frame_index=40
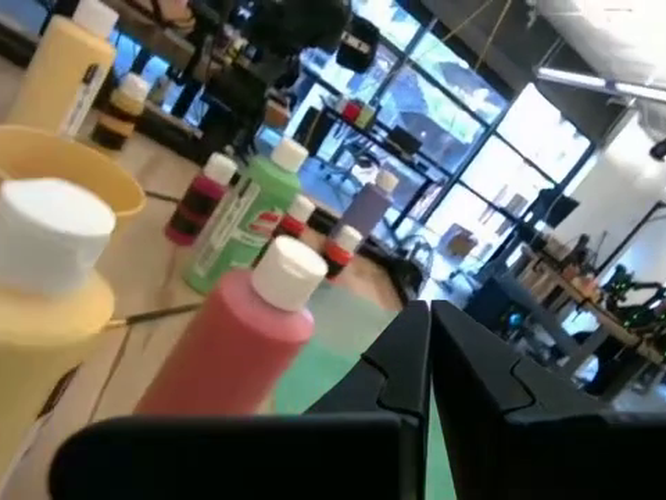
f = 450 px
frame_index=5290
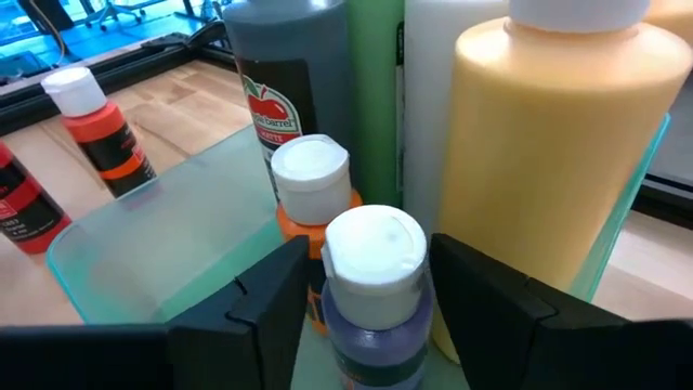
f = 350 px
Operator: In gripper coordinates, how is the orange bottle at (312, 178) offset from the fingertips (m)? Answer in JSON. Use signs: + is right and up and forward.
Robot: {"right_m": -0.021, "up_m": 0.020, "forward_m": 0.011}
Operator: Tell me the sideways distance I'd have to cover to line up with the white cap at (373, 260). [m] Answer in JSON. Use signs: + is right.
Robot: {"right_m": -0.004}
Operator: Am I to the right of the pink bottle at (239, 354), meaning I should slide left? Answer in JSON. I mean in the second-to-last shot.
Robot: {"answer": true}
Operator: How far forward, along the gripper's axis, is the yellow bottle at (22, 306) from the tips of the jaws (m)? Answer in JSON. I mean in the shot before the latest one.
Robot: {"answer_m": 0.010}
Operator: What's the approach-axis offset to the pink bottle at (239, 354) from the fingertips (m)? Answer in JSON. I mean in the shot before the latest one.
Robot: {"answer_m": 0.064}
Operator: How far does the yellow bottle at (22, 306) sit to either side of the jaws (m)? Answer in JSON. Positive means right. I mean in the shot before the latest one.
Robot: {"right_m": -0.110}
